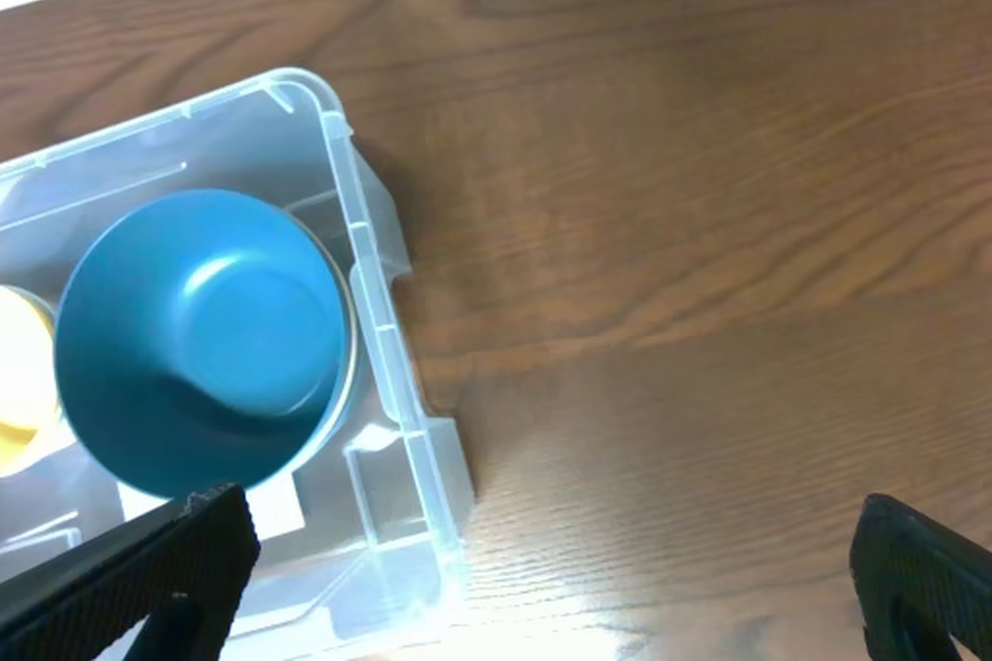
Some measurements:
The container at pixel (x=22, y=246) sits 424 mm from the gripper's fingertips.
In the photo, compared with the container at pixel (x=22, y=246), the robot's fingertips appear lower.
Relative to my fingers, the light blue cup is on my left.
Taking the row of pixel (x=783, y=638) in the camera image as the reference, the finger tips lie above it.
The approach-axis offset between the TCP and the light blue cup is 284 mm.
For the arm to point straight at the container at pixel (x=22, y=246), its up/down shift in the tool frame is 48 mm down.
